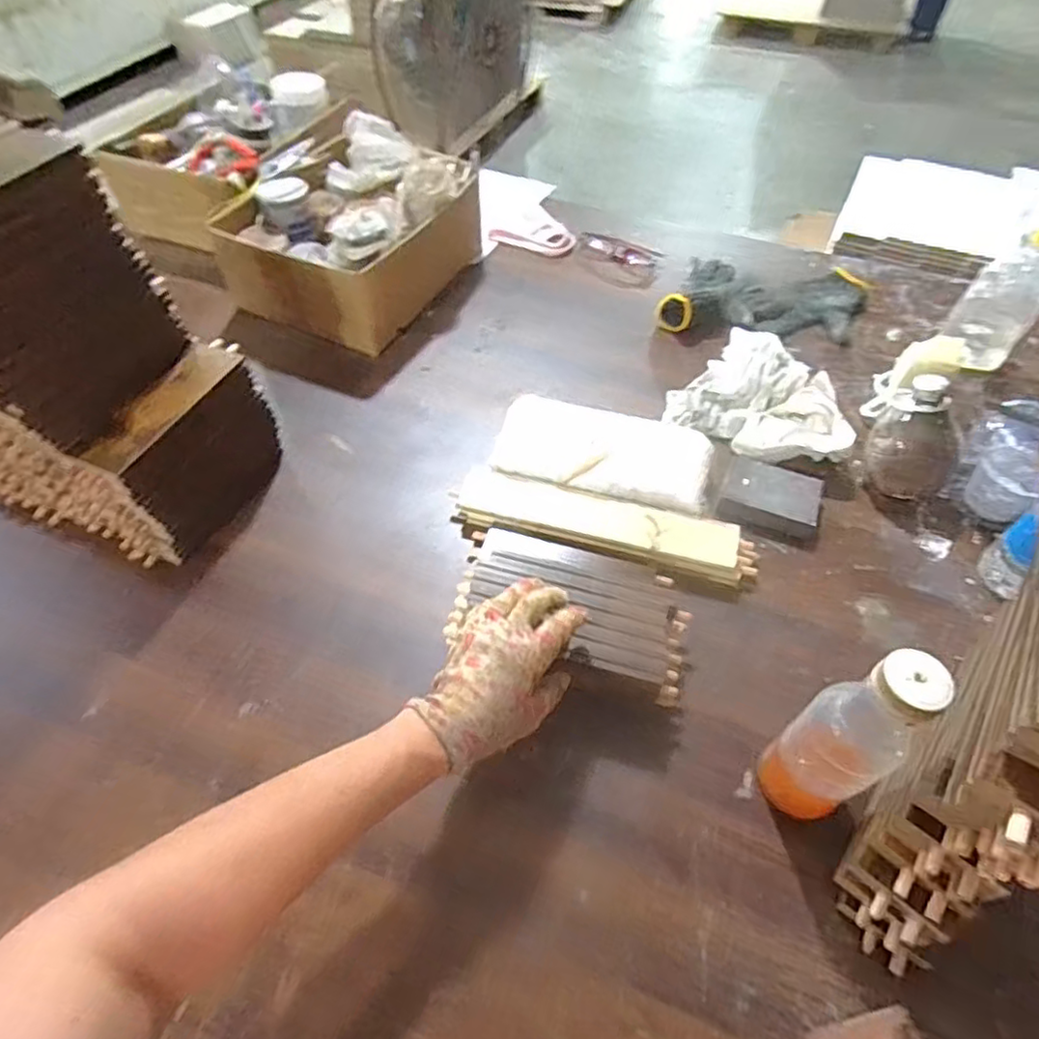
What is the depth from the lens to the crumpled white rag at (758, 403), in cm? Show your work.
Edges: (689, 382), (849, 453)
True size across the view ≈ 21.5 cm
Size in the image = sqrt((849 - 689)^2 + (453 - 382)^2) = 175 px
Focal length ≈ 640 px
Distance from the camera = focal length * true size / size in the image = 640 * 21.5 / 175 = 78.6 cm
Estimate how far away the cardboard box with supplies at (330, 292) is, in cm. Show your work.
Edges: (213, 252), (481, 252)
True size across the view ≈ 36.7 cm
Size in the image = 481 - 213 = 268 px
Distance from the camera = focal length * true size / size in the image = 640 * 36.7 / 268 = 87.6 cm
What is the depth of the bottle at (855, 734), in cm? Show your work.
Edges: (776, 811), (932, 655)
True size across the view ≈ 15.6 cm
Size in the image = sqrt((932 - 776)^2 + (811 - 655)^2) = 221 px
Distance from the camera = focal length * true size / size in the image = 640 * 15.6 / 221 = 45.2 cm
